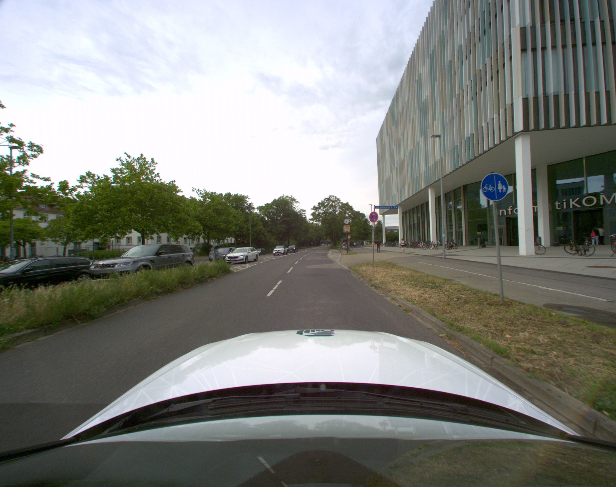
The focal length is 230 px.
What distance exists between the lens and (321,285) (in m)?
8.93

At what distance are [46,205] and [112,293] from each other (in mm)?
17409

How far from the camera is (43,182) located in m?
17.8

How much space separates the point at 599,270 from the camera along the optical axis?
27.2 ft

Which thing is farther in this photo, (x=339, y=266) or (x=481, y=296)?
(x=339, y=266)

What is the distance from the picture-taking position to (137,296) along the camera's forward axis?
21.0ft

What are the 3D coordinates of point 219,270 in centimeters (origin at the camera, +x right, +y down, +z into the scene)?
(-489, 148, 1218)

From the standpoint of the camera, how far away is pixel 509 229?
1016 inches

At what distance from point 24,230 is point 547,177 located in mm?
61086

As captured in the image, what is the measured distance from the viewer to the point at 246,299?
22.1ft

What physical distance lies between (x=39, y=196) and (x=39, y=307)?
18552mm

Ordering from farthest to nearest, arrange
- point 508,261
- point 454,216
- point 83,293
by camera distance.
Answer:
point 454,216
point 508,261
point 83,293

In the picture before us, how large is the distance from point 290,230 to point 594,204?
57929mm

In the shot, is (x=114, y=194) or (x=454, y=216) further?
(x=454, y=216)

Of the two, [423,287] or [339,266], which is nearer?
[423,287]

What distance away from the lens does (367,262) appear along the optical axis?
17821mm

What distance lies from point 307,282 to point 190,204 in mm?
34744

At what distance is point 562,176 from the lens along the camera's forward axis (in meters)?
26.9

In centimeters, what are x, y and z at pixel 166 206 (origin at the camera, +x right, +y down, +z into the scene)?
(-1684, -413, 2665)

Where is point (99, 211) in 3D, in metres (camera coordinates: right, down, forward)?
(-22.56, -3.21, 24.41)

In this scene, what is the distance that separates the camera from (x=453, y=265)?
40.4ft

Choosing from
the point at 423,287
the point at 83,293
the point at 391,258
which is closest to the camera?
the point at 83,293

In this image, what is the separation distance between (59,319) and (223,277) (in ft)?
24.6
